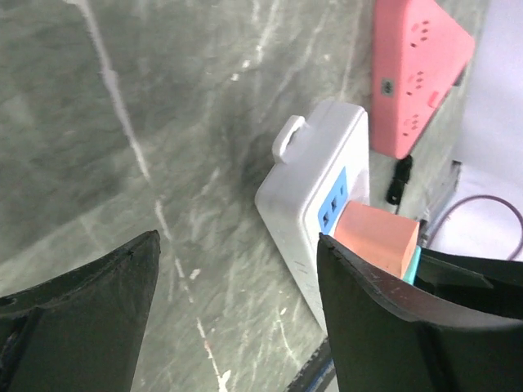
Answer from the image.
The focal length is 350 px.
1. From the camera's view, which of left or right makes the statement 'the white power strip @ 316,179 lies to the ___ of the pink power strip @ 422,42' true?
left
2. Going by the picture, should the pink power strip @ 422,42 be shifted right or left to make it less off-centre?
left
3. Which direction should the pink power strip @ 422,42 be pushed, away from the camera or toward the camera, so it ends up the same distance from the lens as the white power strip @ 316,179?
toward the camera
